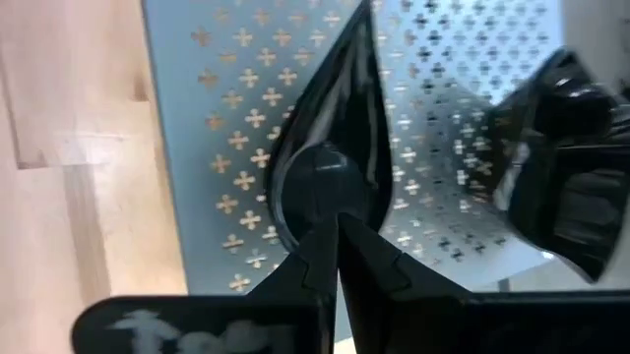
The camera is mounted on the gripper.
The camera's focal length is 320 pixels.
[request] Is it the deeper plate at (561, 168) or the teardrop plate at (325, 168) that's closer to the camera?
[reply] The teardrop plate.
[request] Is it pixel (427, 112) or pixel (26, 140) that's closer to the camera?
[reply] Pixel (427, 112).
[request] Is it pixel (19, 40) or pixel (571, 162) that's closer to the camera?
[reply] Pixel (571, 162).
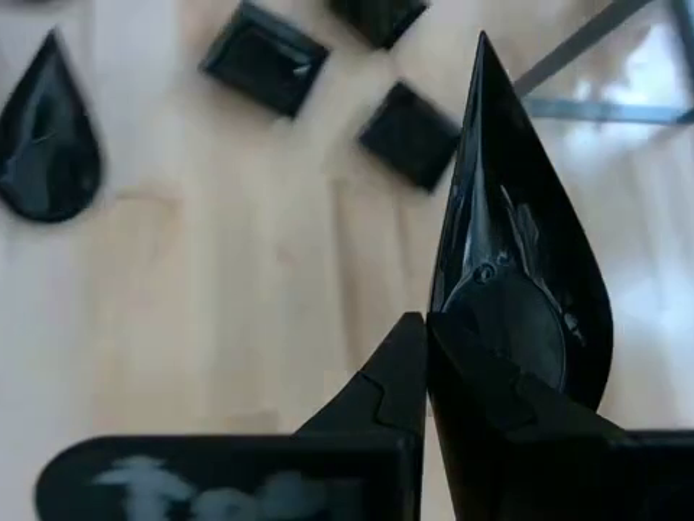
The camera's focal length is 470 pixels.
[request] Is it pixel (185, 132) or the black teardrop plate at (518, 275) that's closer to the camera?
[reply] The black teardrop plate at (518, 275).
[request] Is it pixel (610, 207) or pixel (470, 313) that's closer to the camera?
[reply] Pixel (470, 313).
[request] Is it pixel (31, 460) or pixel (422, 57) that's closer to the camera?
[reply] Pixel (31, 460).
